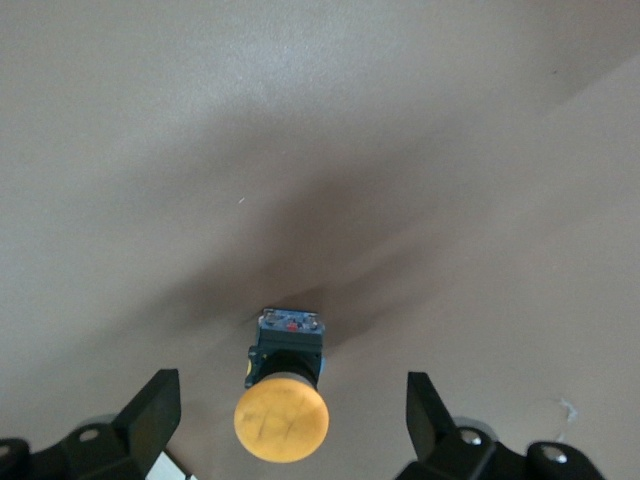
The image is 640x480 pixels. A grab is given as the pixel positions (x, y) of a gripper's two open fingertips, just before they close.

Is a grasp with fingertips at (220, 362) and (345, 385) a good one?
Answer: Yes

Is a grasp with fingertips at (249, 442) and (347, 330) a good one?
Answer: Yes

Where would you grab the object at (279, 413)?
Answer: [[217, 380], [345, 379]]

